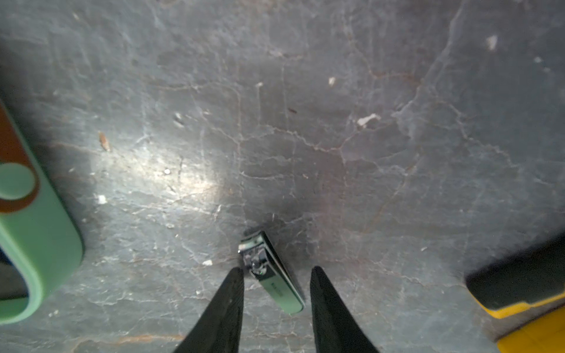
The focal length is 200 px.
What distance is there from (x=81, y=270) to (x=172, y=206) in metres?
0.061

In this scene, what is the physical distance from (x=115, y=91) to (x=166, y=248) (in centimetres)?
6.7

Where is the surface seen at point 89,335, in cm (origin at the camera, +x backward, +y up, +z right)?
(-11.5, -8.9, -10.9)

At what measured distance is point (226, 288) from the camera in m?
0.080

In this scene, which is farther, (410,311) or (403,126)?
(410,311)

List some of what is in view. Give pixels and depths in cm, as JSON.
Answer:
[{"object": "clipper", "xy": [272, 276], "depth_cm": 9.4}]

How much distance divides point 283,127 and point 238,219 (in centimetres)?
4.4

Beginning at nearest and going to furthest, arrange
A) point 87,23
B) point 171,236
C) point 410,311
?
point 87,23 → point 171,236 → point 410,311

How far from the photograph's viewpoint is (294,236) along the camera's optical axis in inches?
3.82

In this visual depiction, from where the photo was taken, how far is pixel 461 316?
12.4 centimetres

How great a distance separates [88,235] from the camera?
9.2cm

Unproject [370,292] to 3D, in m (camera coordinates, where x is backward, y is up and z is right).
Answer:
(-0.113, -0.065, 0.053)

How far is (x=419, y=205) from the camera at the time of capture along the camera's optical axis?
3.72 inches

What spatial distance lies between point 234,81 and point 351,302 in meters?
0.125

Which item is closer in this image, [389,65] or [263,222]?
[389,65]

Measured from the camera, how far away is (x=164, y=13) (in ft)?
0.212

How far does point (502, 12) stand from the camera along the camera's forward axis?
0.225 feet

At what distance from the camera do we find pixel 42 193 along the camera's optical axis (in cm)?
7.8
